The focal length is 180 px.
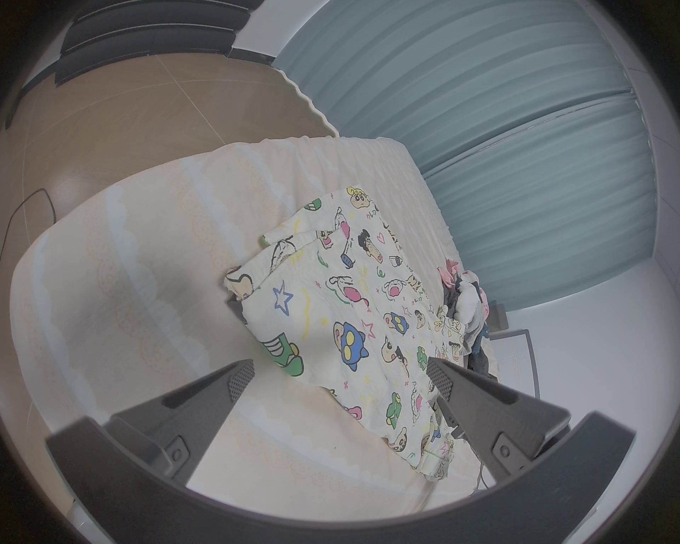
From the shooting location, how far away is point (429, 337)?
0.359m

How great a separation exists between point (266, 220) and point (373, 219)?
208 mm

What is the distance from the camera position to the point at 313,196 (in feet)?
0.757

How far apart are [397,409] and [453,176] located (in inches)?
58.90

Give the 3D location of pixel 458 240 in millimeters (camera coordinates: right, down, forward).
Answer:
(1043, -275, 1416)

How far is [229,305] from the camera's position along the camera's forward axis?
12.2 cm

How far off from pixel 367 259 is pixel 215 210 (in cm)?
20.8

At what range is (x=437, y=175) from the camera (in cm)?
117.3

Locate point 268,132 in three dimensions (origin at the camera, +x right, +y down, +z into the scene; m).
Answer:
(-0.378, -0.750, 0.802)

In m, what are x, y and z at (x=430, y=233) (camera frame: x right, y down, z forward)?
(0.351, -0.147, 0.655)

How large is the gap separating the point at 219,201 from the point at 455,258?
116.9 cm

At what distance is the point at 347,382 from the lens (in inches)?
6.12

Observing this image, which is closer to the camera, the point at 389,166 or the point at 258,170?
the point at 258,170

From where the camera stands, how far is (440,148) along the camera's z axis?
3.494 feet

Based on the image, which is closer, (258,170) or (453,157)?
(258,170)

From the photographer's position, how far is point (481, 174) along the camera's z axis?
39.91 inches

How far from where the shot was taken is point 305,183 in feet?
0.749

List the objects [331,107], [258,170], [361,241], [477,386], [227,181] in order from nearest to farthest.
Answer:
[477,386], [227,181], [258,170], [361,241], [331,107]

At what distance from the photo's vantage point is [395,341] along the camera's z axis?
0.262 m

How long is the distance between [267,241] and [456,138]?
150.5cm

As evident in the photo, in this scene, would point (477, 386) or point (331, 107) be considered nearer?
point (477, 386)

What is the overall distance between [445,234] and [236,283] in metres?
1.107

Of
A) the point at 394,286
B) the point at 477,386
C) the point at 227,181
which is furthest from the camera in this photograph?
the point at 394,286
